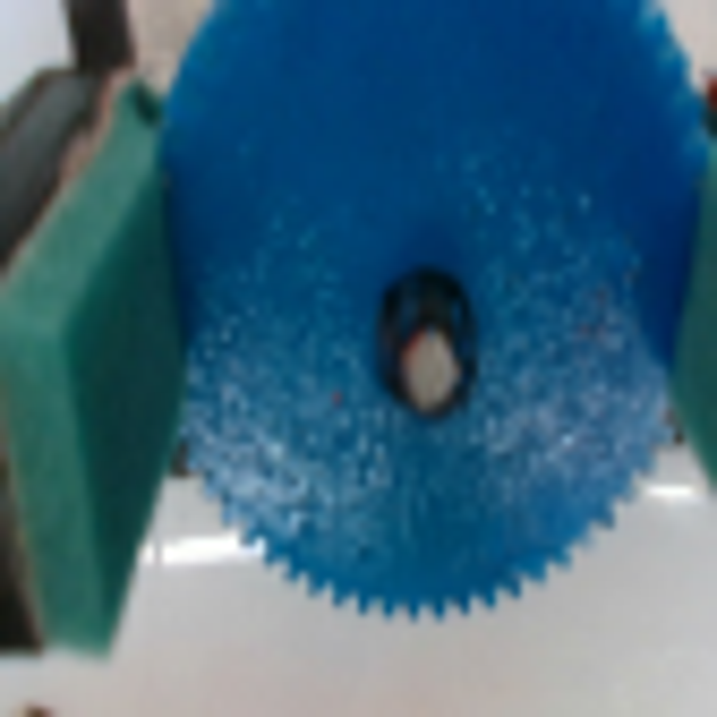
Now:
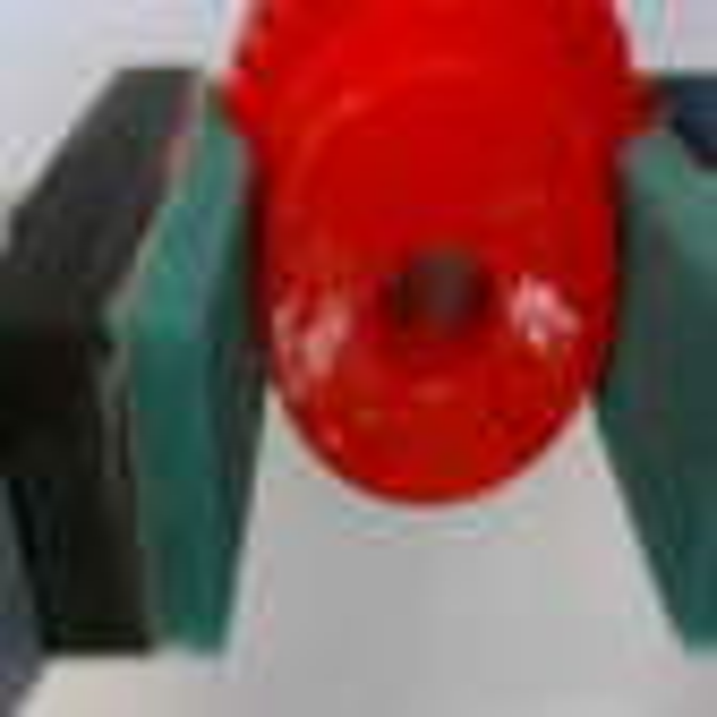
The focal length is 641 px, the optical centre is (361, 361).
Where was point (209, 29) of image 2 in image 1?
out of view
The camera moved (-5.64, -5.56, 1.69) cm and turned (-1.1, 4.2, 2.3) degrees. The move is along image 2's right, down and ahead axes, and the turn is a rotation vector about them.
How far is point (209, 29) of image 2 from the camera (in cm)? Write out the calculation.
Same point in image 1: out of view, so can't triangulate
Depth ≈ 21.4 cm
